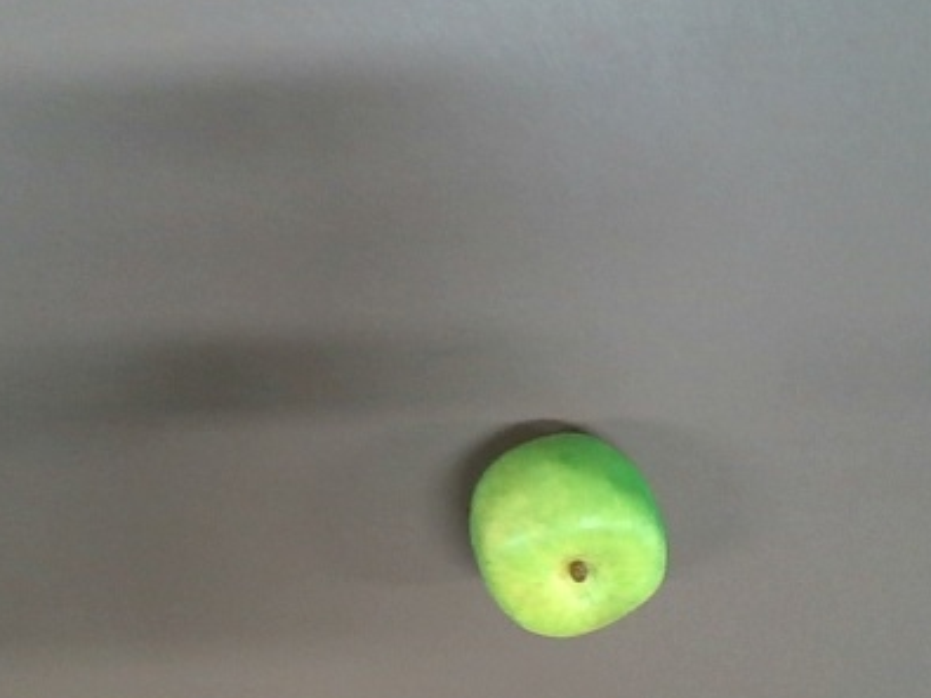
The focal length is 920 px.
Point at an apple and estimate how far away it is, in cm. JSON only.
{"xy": [566, 524], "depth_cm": 35.2}
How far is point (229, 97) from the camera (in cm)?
35.5
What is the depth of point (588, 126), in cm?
35.6
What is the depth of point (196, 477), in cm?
41.8
